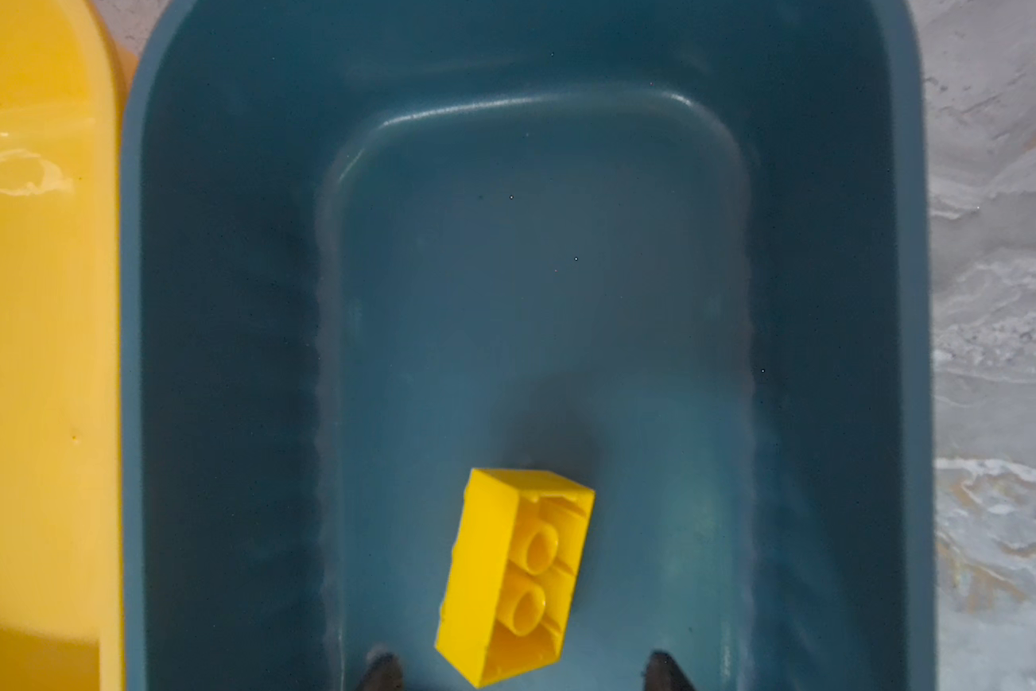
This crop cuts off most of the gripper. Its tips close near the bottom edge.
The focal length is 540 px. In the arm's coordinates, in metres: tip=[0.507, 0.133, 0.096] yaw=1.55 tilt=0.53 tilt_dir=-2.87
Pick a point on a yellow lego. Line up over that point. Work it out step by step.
Yellow lego: at (516, 575)
Where the gripper would land: (540, 600)
Gap right in the image ≈ -0.005 m
Gap up in the image ≈ 0.007 m
Image right, in the arm's axes = (cos(yaw), sin(yaw)) = (cos(1.55), sin(1.55)) = (0.021, 1.000)
Image up, in the arm's axes = (-sin(yaw), cos(yaw)) = (-1.000, 0.021)
Move = gap right · image right + gap up · image up = -0.005 · (0.021, 1.000) + 0.007 · (-1.000, 0.021) = (-0.007, -0.005) m
Goal = tip + move = (0.507, 0.133) + (-0.007, -0.005) = (0.500, 0.128) m
Distance to move = √((-0.007)² + (-0.005)²) = 0.009 m
Already lined up (within 0.02 m)? 0.009 < 0.02, so yes
